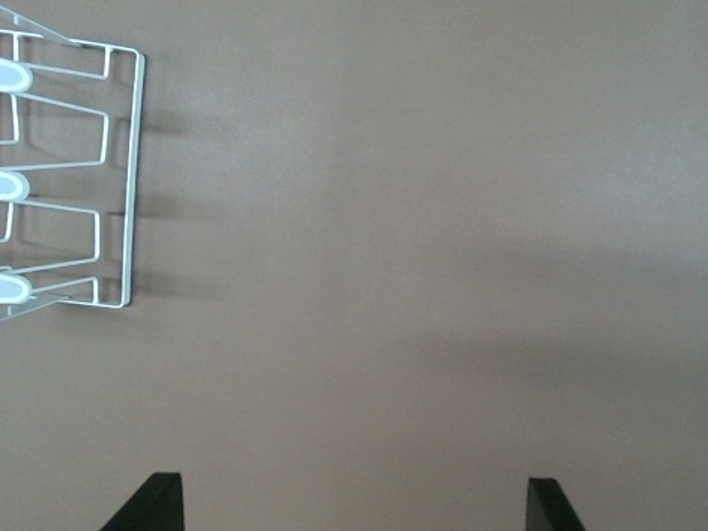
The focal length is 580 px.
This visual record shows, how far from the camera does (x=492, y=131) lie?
515 mm

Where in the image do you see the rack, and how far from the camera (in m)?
(56, 178), 0.534 m

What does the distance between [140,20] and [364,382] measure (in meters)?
0.373

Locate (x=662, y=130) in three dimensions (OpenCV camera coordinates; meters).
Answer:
(0.277, -0.122, 0.509)

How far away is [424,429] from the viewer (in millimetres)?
549

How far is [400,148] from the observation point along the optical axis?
1.704 feet

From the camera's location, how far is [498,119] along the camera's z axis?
1.684ft

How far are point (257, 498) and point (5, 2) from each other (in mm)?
493

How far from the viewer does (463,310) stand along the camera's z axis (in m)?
0.534

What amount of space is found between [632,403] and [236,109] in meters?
0.457

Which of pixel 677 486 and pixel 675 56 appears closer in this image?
pixel 675 56

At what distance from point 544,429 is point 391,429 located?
14.8cm

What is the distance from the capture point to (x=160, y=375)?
55.3cm

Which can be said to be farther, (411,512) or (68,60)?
(411,512)

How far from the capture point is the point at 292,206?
1.736 feet

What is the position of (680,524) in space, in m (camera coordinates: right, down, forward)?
(0.327, 0.260, 0.551)

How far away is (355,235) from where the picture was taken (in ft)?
1.739
